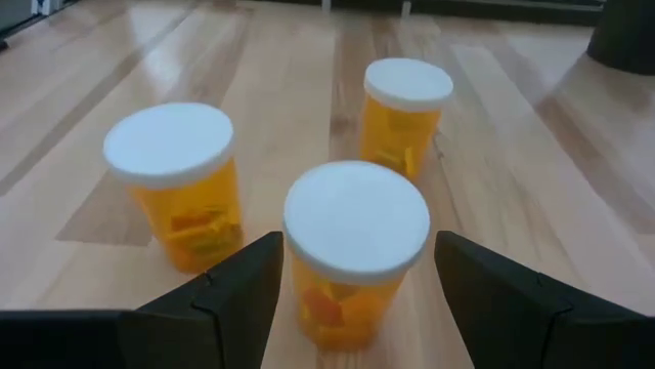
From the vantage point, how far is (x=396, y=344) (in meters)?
0.139

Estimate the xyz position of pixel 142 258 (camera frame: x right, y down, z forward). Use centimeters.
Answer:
(-9.0, 3.5, 15.9)

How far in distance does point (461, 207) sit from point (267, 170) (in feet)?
0.394

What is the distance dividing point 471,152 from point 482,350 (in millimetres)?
182

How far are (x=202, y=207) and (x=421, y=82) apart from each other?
0.389 feet

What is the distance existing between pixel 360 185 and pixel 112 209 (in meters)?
0.147

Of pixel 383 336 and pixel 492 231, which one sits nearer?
pixel 383 336

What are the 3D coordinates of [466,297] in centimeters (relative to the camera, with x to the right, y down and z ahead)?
(3.6, 2.9, 8.6)

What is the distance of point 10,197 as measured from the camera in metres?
0.182

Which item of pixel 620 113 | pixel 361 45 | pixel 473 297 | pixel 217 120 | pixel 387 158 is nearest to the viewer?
pixel 473 297

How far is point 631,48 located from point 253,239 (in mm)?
425

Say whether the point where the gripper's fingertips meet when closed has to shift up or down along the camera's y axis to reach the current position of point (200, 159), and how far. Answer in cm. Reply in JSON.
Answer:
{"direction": "up", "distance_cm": 2.8}

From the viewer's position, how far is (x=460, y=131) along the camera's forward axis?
25.4cm

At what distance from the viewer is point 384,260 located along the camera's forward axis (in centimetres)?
9.0

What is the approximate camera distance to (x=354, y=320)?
11.2 cm

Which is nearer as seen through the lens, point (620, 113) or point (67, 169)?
point (67, 169)

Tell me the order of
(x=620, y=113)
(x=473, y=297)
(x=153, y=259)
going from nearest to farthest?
(x=473, y=297) → (x=153, y=259) → (x=620, y=113)

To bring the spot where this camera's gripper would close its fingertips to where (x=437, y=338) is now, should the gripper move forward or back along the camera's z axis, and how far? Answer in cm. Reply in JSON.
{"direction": "forward", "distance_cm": 3.3}

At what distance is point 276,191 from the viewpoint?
0.198 metres

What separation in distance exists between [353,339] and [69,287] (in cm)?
12.8

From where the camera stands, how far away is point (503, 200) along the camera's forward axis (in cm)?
20.4

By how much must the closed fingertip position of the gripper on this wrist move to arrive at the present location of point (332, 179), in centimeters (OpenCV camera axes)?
(-0.9, -2.1, 0.1)

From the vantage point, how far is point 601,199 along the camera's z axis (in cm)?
21.0

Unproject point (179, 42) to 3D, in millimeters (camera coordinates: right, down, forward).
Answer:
(-154, -149, 341)

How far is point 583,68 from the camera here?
35.7cm

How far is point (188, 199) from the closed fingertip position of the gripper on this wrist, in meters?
0.064
